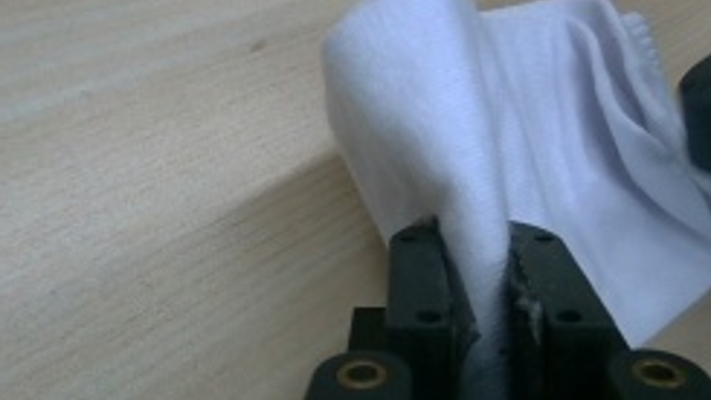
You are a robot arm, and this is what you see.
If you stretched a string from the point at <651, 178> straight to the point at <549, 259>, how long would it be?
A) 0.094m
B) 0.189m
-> A
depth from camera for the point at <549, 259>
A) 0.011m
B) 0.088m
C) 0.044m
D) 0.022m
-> B
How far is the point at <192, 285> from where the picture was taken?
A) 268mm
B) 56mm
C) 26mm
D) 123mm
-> D
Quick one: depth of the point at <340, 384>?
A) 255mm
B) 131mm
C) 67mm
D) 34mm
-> C
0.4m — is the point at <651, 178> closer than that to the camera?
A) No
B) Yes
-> B
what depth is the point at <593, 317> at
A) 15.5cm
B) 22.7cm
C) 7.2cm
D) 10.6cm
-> C
